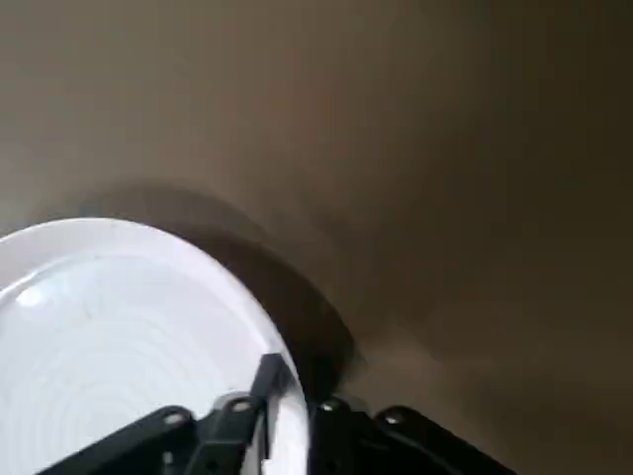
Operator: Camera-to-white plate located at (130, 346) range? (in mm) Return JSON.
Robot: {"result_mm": 168}
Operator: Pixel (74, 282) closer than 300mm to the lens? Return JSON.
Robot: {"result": true}
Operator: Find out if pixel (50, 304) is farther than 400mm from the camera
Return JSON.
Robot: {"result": false}
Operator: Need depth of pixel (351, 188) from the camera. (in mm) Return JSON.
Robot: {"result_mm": 163}
